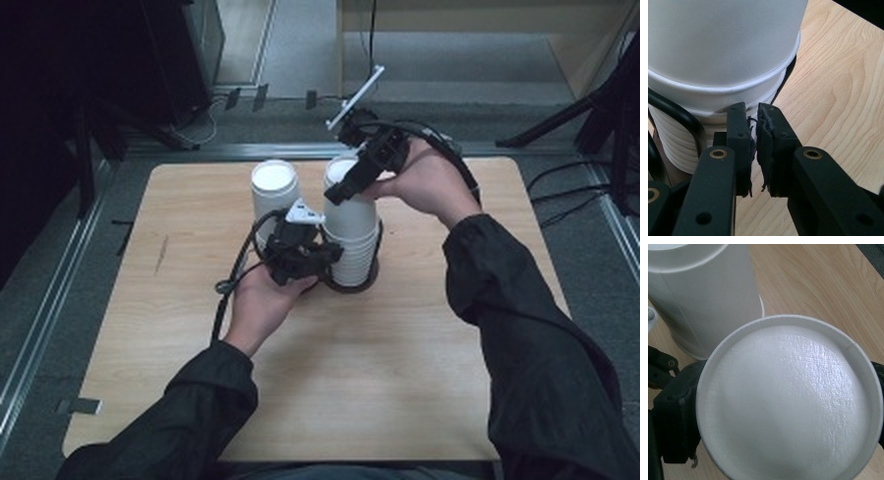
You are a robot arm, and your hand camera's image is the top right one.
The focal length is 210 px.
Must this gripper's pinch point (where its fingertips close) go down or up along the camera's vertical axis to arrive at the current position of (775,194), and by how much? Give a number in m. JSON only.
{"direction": "down", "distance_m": 0.028}

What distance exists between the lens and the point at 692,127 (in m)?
0.087

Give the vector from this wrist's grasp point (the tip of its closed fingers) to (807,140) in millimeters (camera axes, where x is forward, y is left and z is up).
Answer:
(146, -56, -25)

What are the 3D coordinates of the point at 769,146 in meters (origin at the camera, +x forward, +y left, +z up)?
(0.084, -0.001, -0.011)

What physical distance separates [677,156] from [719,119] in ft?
0.287

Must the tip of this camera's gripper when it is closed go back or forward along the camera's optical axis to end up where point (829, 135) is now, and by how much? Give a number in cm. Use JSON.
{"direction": "forward", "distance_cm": 15.9}

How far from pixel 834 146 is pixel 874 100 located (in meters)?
0.104

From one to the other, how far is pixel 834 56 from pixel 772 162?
305mm

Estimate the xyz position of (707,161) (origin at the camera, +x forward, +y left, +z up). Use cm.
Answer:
(6.6, 1.9, -1.4)

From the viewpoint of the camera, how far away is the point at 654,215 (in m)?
0.047

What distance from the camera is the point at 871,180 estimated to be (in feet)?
0.834

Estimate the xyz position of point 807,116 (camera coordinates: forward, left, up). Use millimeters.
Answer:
(276, -50, 2)

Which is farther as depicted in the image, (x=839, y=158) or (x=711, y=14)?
(x=839, y=158)

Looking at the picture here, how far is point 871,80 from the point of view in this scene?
34.0 cm

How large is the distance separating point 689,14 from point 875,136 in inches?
10.89

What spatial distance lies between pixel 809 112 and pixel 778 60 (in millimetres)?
201

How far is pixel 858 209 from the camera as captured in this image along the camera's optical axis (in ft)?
0.180

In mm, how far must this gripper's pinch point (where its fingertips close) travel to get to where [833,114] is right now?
199

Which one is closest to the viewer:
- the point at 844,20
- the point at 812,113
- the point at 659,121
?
the point at 659,121

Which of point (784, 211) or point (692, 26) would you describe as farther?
point (784, 211)

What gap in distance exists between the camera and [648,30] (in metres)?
0.073

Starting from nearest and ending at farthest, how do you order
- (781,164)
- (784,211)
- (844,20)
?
(781,164), (784,211), (844,20)

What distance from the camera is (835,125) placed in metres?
0.280

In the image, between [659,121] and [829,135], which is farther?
[829,135]

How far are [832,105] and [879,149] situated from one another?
75mm

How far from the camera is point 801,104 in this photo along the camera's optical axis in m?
0.283

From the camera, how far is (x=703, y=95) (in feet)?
0.267
